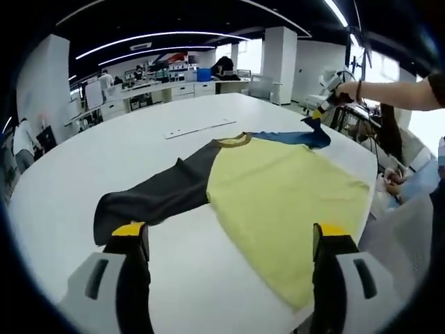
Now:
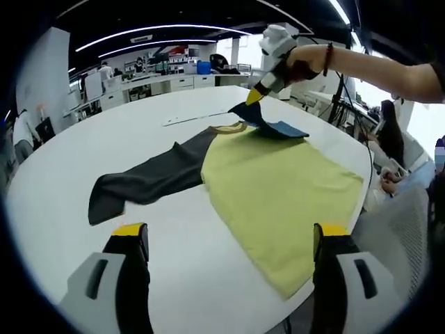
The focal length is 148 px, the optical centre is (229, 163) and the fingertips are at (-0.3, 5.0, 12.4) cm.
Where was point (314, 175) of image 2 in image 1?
[320, 186]
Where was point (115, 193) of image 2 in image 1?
[120, 213]
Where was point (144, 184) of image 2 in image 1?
[149, 203]
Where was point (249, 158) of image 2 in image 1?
[254, 173]
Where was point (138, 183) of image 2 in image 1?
[143, 202]
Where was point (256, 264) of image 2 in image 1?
[263, 278]
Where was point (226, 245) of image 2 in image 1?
[232, 261]
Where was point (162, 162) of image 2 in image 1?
[166, 180]
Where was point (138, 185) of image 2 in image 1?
[143, 205]
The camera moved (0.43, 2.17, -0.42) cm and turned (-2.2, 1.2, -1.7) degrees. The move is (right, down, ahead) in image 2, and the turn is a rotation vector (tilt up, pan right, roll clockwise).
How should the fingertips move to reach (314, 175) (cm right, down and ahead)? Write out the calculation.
Match in image 1: (320, 186)
Lens distortion: too large to triangulate
Depth: about 30.2 cm
Right of the camera: about 19.9 cm
Down from the camera: about 2.8 cm
From the fingertips = (right, down, depth) - fingertips = (19.9, 2.8, 30.2) - (-0.3, 5.0, 12.4) = (20.2, -2.2, 17.8) cm
Would the fingertips close on that exact spot? no
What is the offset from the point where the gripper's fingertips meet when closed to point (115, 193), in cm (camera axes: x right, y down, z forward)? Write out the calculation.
Match in image 1: (120, 213)
Lens distortion: too large to triangulate
Depth: about 21.5 cm
Right of the camera: about -21.9 cm
Down from the camera: about 5.8 cm
From the fingertips = (right, down, depth) - fingertips = (-21.9, 5.8, 21.5) - (-0.3, 5.0, 12.4) = (-21.6, 0.8, 9.1) cm
Would the fingertips close on that exact spot? no
